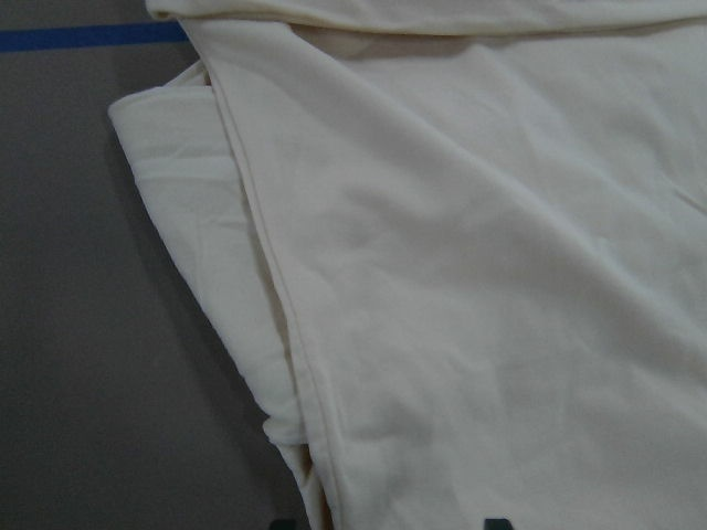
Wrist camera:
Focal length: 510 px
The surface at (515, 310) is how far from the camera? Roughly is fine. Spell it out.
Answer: Seven inches.
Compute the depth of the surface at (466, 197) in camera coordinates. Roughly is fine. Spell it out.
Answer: Eight inches.
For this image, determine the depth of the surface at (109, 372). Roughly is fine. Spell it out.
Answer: Seven inches.
